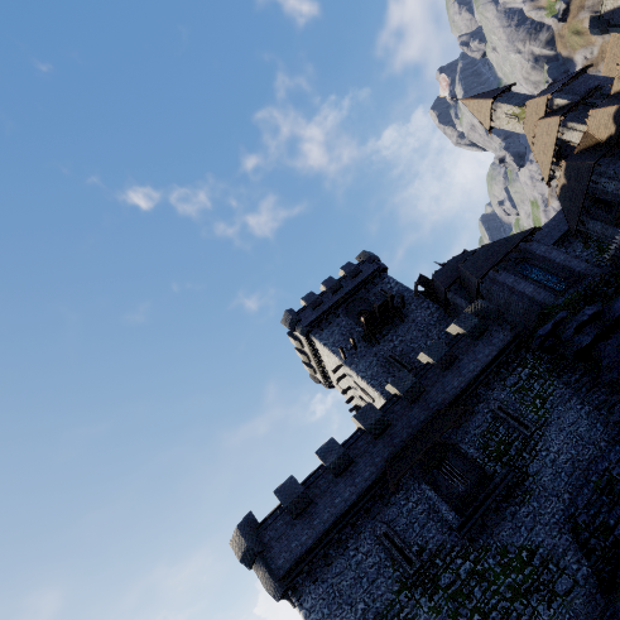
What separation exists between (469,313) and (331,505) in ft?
47.8

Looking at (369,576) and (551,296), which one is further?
(551,296)

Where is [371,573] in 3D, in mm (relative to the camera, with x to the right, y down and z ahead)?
(3063, 12676, 19365)

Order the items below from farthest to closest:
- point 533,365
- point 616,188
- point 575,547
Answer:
point 616,188
point 533,365
point 575,547

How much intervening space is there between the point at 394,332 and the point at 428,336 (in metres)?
2.93

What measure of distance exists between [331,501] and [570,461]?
41.1ft

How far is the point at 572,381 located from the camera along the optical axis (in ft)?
72.6

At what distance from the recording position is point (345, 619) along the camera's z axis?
18.6m

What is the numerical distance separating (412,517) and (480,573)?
3769 mm

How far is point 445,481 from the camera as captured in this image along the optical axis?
21296 millimetres

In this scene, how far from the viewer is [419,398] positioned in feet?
78.3

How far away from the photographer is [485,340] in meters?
25.1

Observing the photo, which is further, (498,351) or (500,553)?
(498,351)

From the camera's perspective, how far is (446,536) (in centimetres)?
1942

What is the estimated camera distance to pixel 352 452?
75.3 ft

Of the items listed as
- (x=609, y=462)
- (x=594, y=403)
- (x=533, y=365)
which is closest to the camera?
(x=609, y=462)

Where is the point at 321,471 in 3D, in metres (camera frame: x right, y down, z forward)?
(0.75, 9.04, 22.72)

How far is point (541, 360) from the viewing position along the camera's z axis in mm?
23611

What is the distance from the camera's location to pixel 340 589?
63.6 ft

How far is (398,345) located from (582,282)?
14250 mm

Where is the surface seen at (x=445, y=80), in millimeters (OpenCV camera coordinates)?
(17502, -29439, 50251)

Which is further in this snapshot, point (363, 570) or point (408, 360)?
point (408, 360)

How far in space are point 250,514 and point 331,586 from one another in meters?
5.64
